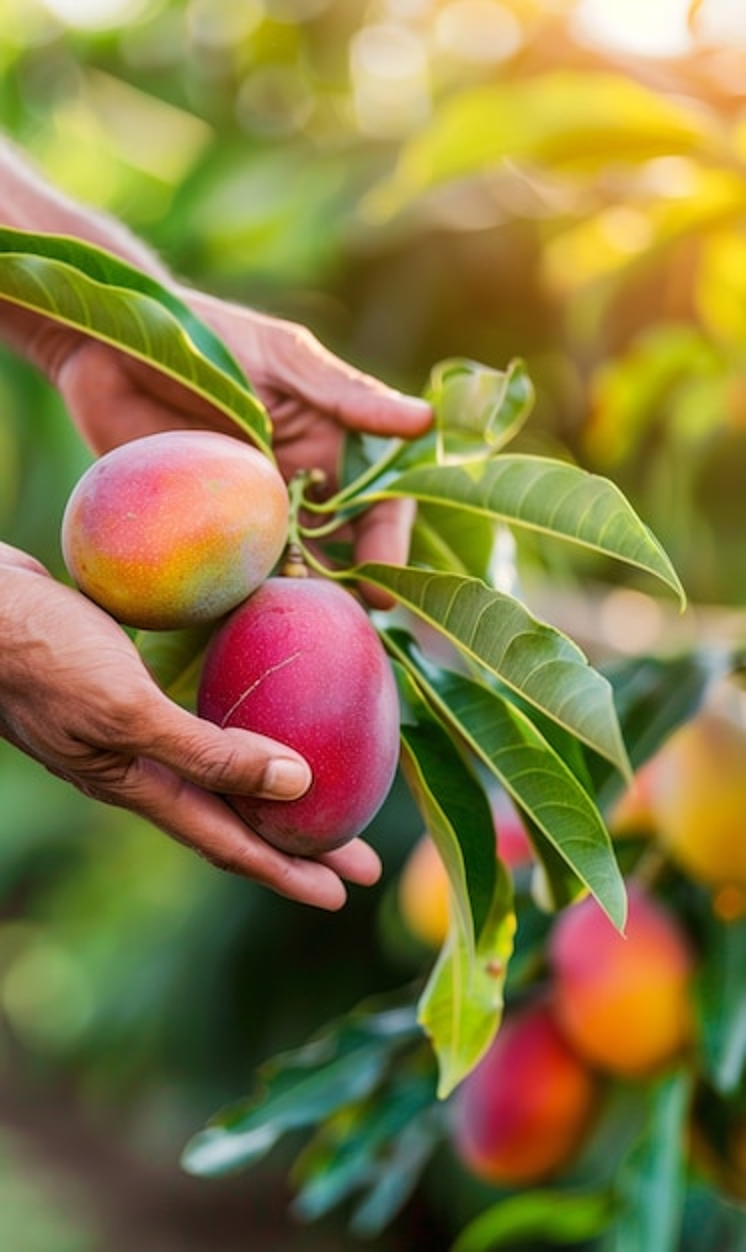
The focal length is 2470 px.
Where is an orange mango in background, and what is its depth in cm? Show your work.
Position in the image: (623, 985)
Endpoints: (591, 897), (639, 1077)
Size in the image = √((639 - 591)² + (1077 - 897)²) = 186 px
Actual size ≈ 9.4 cm
Depth = focal length · actual size / size in the image = 2470 · 9.4 / 186 = 124.8 cm
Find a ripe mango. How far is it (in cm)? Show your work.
Position in the image: (309, 707)
Endpoints: (279, 579), (341, 845)
Size in the image = √((341 - 279)² + (845 - 579)²) = 273 px
Actual size ≈ 9.9 cm
Depth = focal length · actual size / size in the image = 2470 · 9.9 / 273 = 89.6 cm
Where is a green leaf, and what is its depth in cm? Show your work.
Position in the image: (475, 899)
Endpoints: (395, 663), (475, 1063)
Size in the image = √((475 - 395)² + (1063 - 663)²) = 408 px
Actual size ≈ 15.6 cm
Depth = focal length · actual size / size in the image = 2470 · 15.6 / 408 = 94.4 cm
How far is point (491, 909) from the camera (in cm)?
94.5
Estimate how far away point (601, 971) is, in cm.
124.4
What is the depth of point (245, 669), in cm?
89.0
